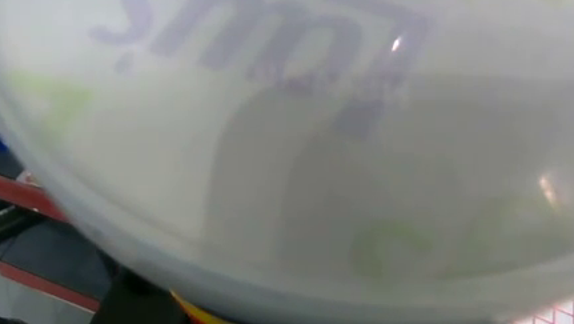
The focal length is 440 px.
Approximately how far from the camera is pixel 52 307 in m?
1.039

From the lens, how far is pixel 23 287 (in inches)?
41.48

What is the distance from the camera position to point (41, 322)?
1.022 meters

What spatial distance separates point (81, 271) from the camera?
1016mm

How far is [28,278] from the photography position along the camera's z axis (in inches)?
40.16
